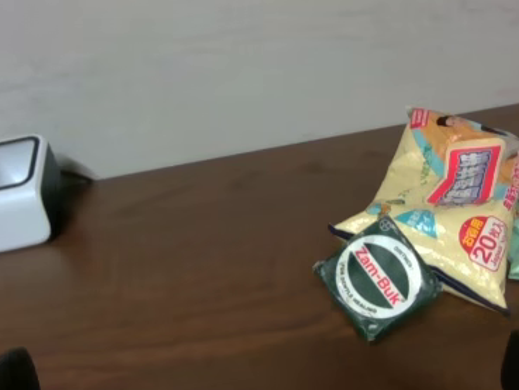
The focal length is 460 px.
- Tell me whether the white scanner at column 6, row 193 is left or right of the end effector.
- Left.
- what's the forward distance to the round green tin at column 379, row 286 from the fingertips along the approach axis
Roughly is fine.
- 19cm.
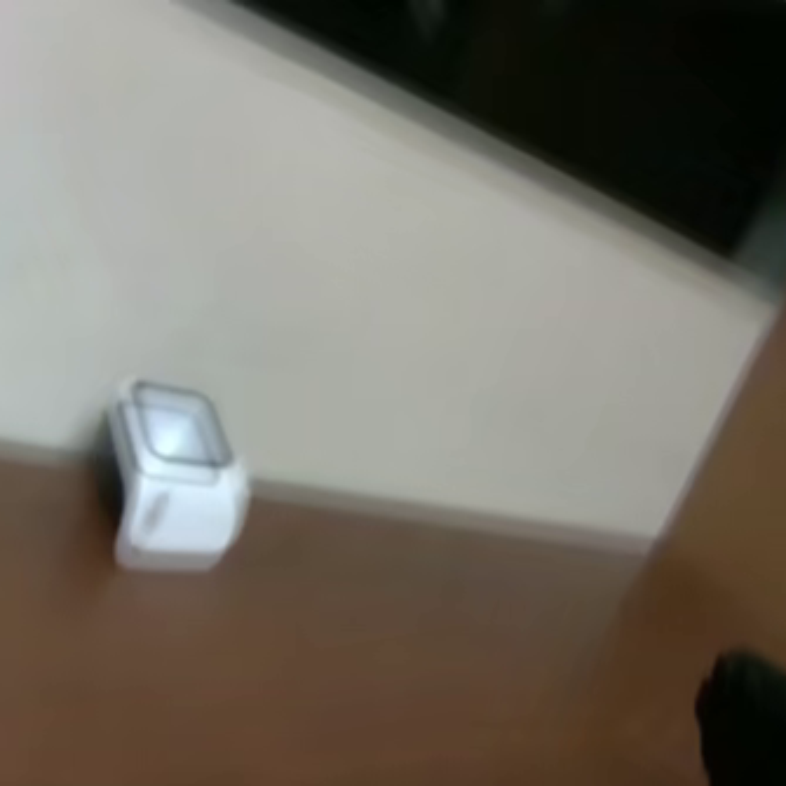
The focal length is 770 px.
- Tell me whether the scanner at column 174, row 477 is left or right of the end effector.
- Left.
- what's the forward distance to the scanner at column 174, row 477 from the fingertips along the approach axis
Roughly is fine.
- 38cm.
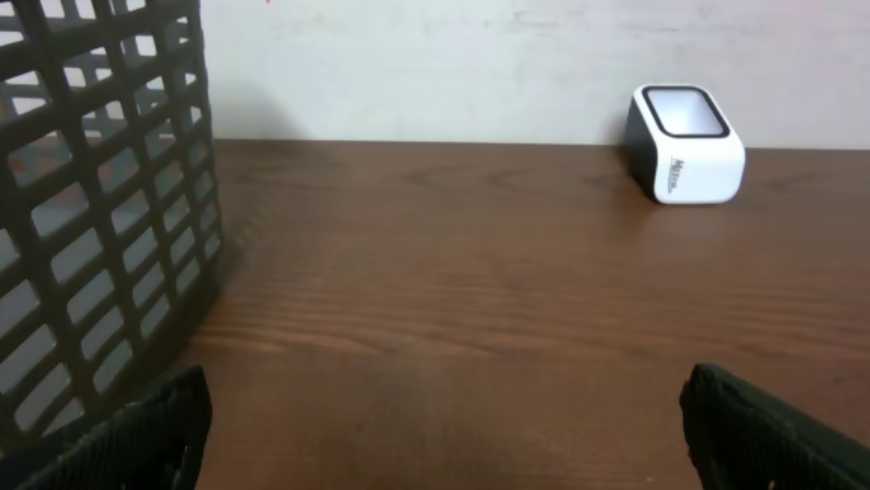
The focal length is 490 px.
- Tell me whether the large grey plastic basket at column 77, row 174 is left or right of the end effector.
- Left.
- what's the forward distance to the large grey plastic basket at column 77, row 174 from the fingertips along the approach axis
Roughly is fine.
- 11cm.
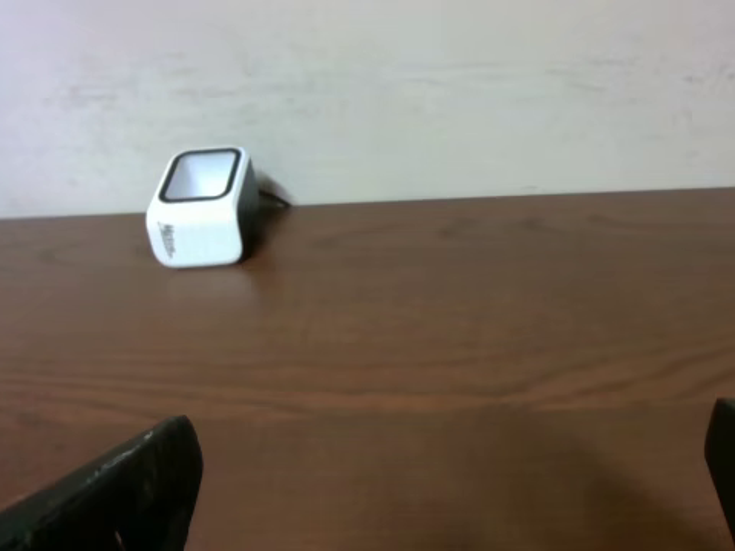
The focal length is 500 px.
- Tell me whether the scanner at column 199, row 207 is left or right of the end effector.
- Left.
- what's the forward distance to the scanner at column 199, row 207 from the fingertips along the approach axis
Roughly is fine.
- 38cm.
